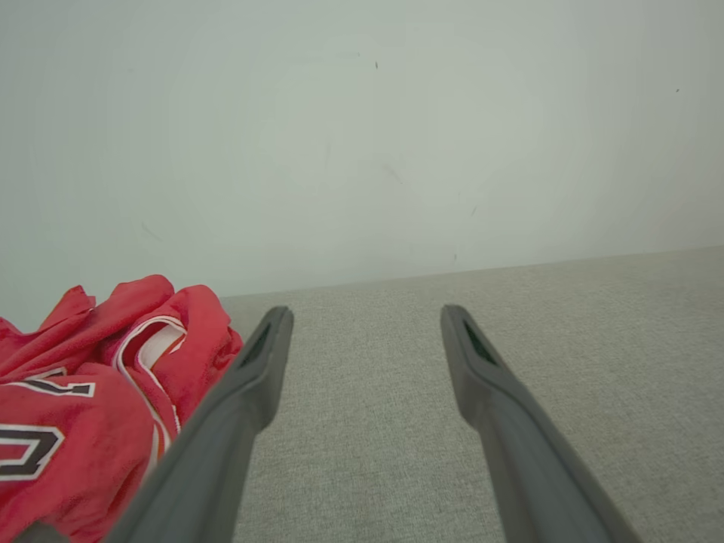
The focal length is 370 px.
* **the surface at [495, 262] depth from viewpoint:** 75.5 cm
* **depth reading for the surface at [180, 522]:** 5.3 cm
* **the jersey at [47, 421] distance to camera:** 15.0 cm
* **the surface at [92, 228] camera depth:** 60.0 cm
